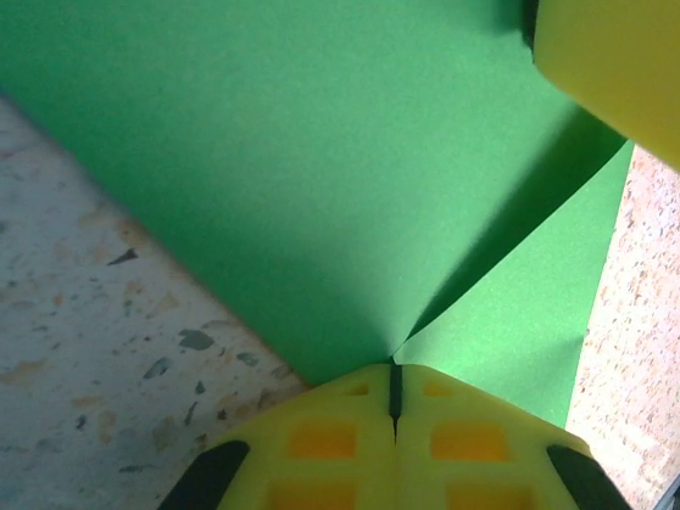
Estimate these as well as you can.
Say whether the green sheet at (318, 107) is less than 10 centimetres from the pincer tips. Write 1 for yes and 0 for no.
1
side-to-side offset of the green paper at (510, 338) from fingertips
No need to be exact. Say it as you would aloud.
three centimetres to the right
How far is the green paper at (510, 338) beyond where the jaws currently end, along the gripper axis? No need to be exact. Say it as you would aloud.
two centimetres
